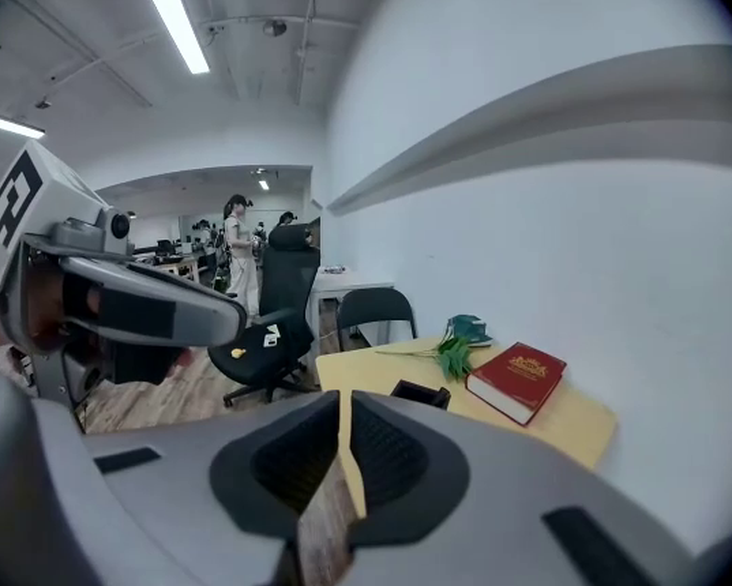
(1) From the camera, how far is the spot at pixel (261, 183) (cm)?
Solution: 399.1 cm
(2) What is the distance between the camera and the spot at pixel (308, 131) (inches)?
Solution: 105.8 in
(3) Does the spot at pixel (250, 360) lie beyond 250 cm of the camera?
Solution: No
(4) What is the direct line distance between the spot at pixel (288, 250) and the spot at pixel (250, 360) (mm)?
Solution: 744 mm
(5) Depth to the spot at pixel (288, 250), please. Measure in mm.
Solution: 1308 mm
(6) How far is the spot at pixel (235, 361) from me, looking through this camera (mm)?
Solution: 980 mm
